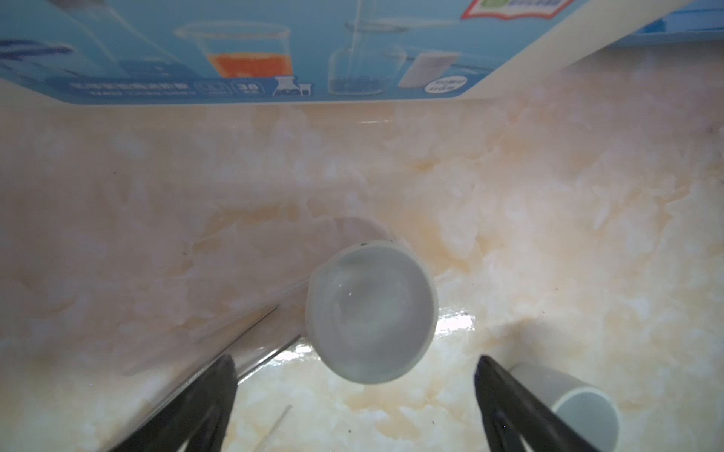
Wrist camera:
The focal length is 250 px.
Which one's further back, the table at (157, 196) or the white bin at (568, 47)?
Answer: table
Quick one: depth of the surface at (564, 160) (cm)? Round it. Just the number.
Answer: 16
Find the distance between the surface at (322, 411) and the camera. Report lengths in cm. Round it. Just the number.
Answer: 14
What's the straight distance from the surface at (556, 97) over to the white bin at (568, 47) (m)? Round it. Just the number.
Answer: 0.08
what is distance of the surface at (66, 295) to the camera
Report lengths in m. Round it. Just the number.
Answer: 0.13
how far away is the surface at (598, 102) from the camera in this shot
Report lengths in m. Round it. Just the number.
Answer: 0.16
